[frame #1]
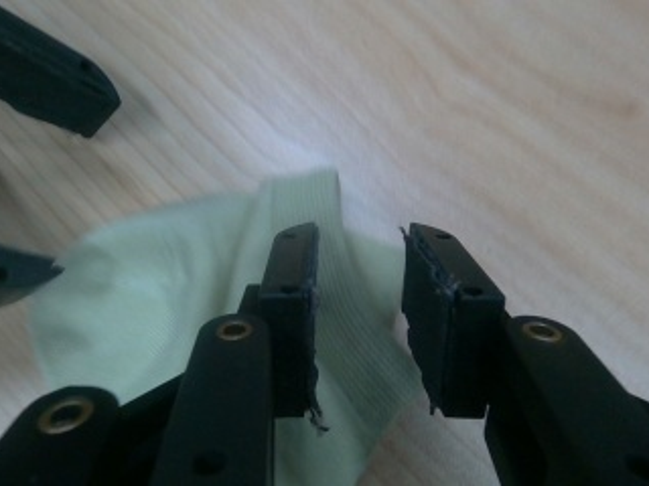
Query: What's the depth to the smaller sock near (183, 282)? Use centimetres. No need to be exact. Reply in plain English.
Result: The range from the camera to the smaller sock near (183, 282) is 10 centimeters.
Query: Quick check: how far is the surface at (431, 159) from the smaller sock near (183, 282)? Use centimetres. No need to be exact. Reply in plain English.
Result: The straight-line distance between the surface at (431, 159) and the smaller sock near (183, 282) is 9 centimeters.
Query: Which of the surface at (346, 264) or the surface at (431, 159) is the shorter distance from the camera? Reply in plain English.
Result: In the comparison between the surface at (346, 264) and the surface at (431, 159), the closer to the camera is the surface at (346, 264).
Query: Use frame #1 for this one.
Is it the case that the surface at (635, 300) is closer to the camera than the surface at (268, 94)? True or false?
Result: true
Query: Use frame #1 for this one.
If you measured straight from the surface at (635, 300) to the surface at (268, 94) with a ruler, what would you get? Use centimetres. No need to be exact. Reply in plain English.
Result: The surface at (635, 300) and the surface at (268, 94) are 13 centimeters apart.
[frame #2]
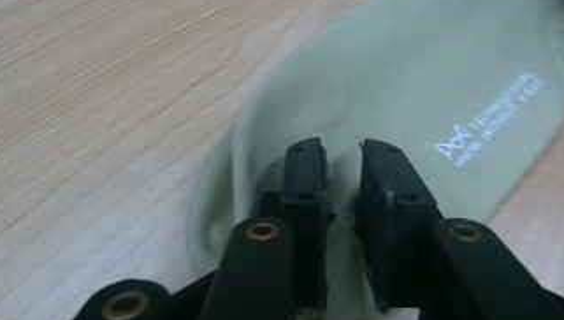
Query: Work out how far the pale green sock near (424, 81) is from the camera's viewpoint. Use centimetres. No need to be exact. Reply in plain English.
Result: From where the picture was taken, the pale green sock near (424, 81) is about 11 centimeters away.
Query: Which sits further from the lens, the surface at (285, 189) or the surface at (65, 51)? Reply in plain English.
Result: Of the surface at (65, 51) and the surface at (285, 189), the more distant from the viewpoint is the surface at (65, 51).
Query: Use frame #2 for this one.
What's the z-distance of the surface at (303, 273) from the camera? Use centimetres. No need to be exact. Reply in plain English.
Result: The camera is separated from the surface at (303, 273) by 7 centimeters.
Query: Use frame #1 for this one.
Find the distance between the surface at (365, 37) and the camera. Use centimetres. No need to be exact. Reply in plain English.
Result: From where the picture was taken, the surface at (365, 37) is about 16 centimeters away.
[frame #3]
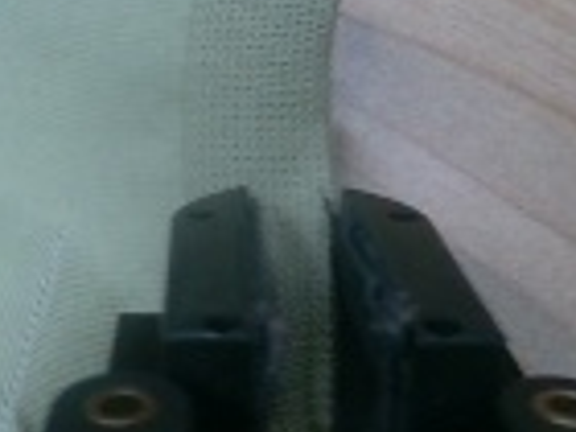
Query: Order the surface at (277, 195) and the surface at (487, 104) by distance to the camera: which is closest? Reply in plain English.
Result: Of the surface at (277, 195) and the surface at (487, 104), the camera is closer to the surface at (277, 195).
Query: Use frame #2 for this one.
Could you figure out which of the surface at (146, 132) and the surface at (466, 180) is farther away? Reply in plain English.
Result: Checking the surface at (146, 132) against the surface at (466, 180), the farther from the camera turns out to be the surface at (146, 132).
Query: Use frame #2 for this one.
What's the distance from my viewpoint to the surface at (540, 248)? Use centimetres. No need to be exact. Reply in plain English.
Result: Along the camera's viewing axis, the surface at (540, 248) is 11 centimeters out.
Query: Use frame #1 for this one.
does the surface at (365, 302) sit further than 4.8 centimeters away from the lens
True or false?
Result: true
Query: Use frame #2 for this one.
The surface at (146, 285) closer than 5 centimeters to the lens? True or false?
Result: false
